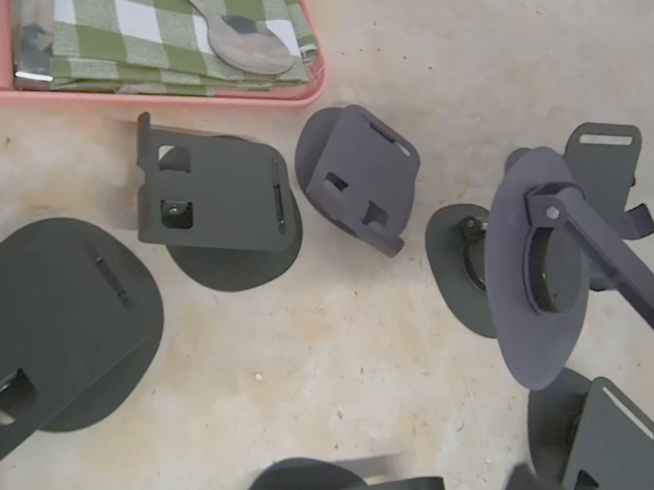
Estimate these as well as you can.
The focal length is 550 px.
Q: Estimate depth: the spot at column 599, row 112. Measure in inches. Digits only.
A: 20.6
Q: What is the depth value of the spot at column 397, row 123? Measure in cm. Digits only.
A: 38.0
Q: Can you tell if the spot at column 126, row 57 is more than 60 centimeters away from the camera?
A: no
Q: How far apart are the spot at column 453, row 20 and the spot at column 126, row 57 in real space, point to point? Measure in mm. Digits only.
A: 299
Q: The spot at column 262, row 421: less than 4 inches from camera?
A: no
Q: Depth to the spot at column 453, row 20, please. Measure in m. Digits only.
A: 0.463
